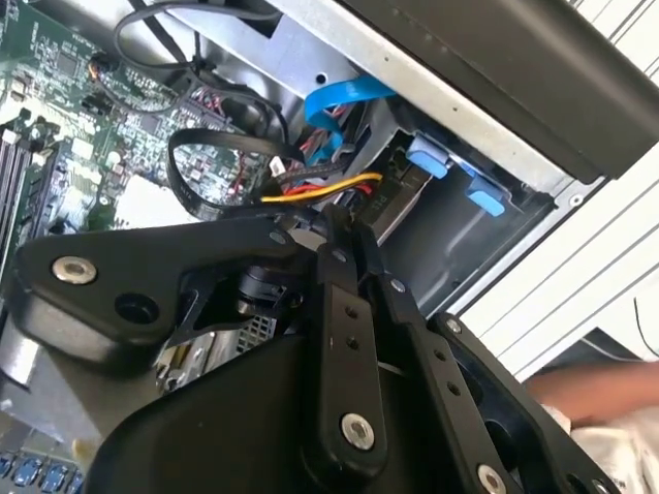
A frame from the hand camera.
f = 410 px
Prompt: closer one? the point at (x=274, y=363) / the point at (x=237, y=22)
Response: The point at (x=274, y=363), it seems.

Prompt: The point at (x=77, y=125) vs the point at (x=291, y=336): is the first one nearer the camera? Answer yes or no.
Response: no

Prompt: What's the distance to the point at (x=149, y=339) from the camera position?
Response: Maybe 66 mm.

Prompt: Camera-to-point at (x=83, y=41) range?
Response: I'd estimate 259 mm.

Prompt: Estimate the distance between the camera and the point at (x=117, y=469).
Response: Around 50 mm.

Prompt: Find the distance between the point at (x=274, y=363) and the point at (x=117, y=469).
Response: Best guess: 33 mm.

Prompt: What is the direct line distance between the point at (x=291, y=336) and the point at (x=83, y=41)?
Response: Best guess: 273 mm.

